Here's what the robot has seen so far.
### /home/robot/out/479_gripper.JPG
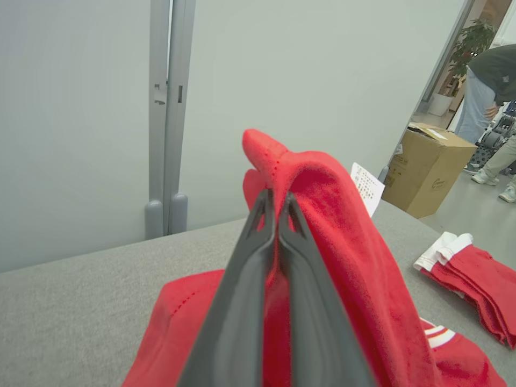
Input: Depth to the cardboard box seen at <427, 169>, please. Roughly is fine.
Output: ~104 cm
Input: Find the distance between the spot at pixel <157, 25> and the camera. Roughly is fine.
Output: ~43 cm
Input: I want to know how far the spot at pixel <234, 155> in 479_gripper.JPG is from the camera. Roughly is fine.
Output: ~66 cm
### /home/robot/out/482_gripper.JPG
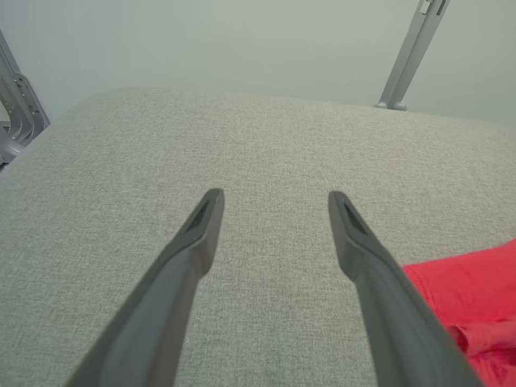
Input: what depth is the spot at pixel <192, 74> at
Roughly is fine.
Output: ~64 cm
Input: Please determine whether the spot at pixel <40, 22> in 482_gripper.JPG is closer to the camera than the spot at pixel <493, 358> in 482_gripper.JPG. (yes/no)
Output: no
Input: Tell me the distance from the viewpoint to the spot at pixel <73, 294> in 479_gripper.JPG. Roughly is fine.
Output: ~25 cm
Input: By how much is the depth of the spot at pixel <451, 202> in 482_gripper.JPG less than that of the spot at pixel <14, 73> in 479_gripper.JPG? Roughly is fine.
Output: 10 cm
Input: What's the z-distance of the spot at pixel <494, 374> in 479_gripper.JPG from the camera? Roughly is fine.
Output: ~23 cm
